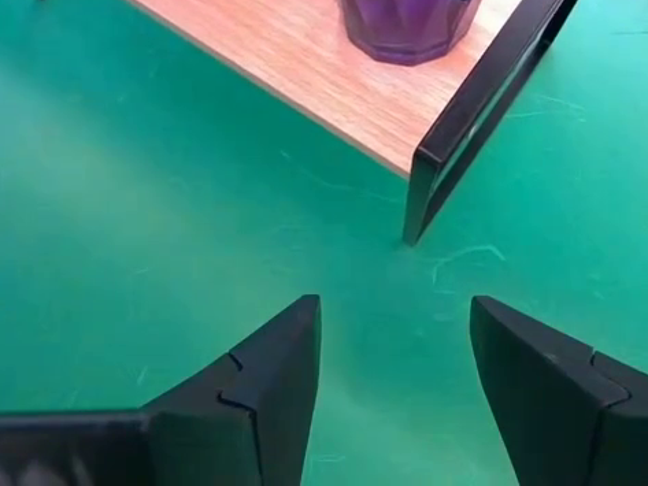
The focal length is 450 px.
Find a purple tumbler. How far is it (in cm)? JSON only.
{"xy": [404, 26], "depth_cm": 17.6}
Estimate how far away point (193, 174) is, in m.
0.352
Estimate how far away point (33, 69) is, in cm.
37.7
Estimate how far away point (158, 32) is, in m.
0.378
